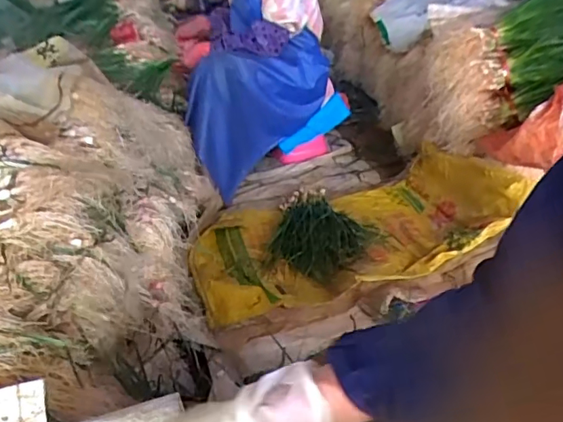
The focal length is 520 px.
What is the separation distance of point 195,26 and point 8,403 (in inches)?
55.31

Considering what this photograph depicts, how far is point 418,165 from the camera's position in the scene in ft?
5.61

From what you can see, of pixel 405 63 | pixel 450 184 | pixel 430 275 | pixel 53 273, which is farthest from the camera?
pixel 405 63

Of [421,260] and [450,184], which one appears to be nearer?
[421,260]

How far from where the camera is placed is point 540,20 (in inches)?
58.76

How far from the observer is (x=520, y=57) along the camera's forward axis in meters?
1.56

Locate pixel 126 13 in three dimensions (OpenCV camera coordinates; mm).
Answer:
(-633, -804, 2108)

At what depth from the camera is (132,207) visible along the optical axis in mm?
921

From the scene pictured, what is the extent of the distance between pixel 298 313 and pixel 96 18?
5.308 ft

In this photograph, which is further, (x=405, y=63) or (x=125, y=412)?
(x=405, y=63)

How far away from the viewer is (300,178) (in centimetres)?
191.3

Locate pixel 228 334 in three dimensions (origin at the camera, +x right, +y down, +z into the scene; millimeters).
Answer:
(-111, 260, 1091)

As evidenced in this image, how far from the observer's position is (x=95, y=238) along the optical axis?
74.4 cm

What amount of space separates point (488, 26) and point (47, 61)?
1315mm

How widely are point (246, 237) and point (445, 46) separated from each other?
858 millimetres

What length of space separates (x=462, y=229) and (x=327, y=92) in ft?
3.09

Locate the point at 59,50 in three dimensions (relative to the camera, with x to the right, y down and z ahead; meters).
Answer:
(-0.448, -0.324, 1.042)

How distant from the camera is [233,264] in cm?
129.0

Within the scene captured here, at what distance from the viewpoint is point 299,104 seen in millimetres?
1847

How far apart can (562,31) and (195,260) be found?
46.73 inches

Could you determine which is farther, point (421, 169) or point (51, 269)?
point (421, 169)

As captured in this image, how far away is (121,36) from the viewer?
7.031ft

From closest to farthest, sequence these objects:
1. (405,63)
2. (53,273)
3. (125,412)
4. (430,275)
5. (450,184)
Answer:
(125,412)
(53,273)
(430,275)
(450,184)
(405,63)
